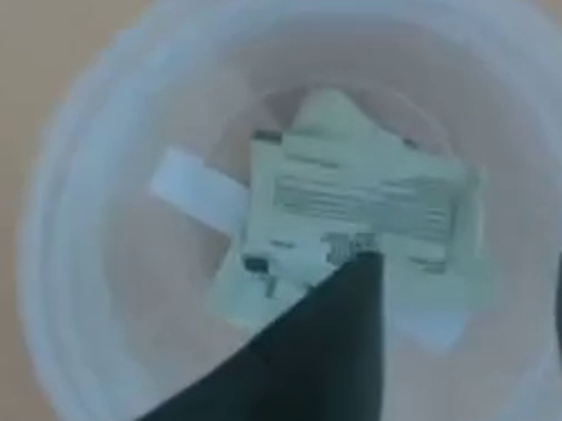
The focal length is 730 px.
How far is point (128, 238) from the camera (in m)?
0.165
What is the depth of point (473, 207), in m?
0.167
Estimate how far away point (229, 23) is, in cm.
11.8
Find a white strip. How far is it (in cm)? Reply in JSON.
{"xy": [191, 184], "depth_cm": 16.5}
